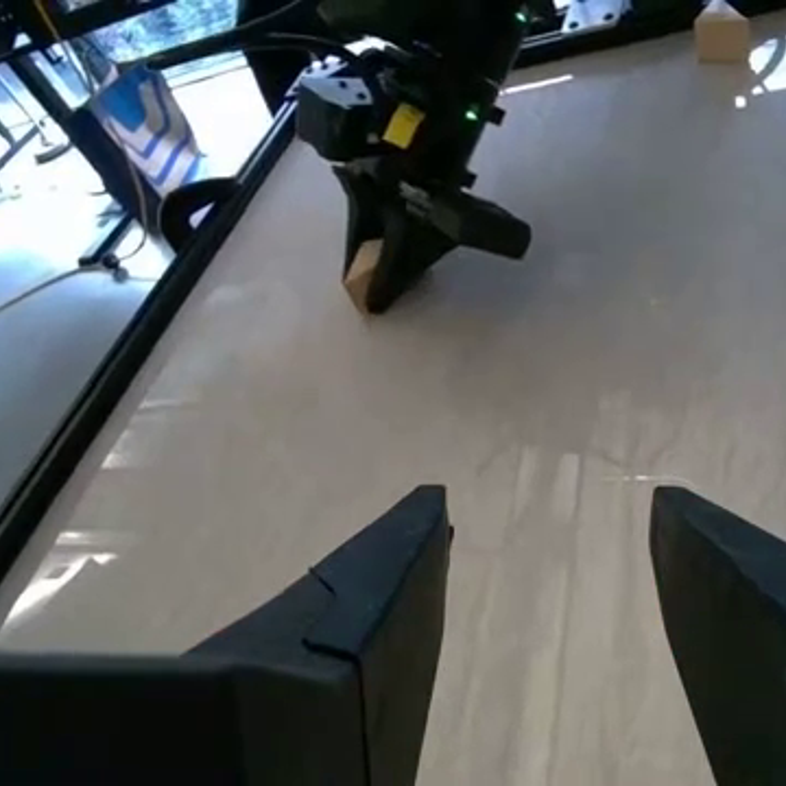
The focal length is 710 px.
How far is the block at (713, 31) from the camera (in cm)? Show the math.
Physical span ≈ 3.9 cm
Endpoints: (695, 31), (749, 31)
Apparent span = 749 − 695 = 54 px
Depth = focal length × physical span / apparent span = 710 × 3.9 / 54 = 51.3 cm
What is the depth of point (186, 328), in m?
0.540
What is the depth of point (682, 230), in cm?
42.9
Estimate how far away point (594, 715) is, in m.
0.267
